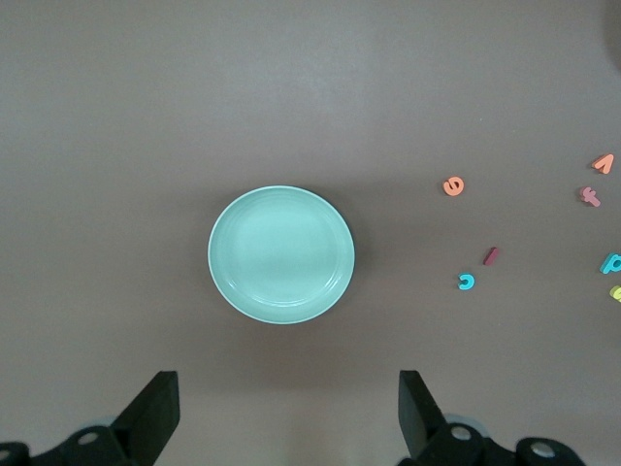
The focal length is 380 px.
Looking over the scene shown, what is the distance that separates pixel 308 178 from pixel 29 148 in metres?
0.367

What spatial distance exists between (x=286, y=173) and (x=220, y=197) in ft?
0.314

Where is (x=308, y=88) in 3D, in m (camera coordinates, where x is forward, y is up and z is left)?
(0.472, 0.187, 0.007)

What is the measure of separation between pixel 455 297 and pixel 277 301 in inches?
10.34

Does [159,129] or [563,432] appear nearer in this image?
[159,129]

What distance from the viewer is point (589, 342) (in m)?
0.582

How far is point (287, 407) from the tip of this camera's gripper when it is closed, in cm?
49.5

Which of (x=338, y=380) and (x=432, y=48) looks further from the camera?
(x=338, y=380)

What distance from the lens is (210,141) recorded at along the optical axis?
0.489 m

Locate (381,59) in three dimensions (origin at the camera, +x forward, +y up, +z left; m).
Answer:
(0.463, 0.220, -0.085)

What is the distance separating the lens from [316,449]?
0.635 metres

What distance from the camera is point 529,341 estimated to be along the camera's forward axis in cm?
58.0

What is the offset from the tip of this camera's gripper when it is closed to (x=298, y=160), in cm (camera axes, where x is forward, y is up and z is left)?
(33.4, 16.3, 1.0)

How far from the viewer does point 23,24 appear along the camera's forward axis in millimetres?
447

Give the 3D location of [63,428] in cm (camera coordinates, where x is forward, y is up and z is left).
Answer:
(61.5, -31.6, 41.3)

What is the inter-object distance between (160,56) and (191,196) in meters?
0.176

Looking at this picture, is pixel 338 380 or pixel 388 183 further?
pixel 338 380

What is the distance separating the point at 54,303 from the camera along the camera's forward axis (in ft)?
1.808

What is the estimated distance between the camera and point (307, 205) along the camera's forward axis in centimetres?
50.5

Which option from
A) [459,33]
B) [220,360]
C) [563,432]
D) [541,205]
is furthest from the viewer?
[563,432]

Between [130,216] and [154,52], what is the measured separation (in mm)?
213

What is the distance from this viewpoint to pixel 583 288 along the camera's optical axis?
556 millimetres

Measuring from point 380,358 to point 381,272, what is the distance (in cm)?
14.5

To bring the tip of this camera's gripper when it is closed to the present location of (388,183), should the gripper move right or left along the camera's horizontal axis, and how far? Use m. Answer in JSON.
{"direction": "right", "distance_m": 0.112}

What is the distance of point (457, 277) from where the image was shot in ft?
1.797

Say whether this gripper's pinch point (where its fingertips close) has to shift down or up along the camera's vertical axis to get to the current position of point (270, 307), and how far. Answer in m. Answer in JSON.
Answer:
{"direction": "down", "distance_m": 0.039}

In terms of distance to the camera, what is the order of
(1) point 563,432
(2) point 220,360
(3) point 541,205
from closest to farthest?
(3) point 541,205
(2) point 220,360
(1) point 563,432
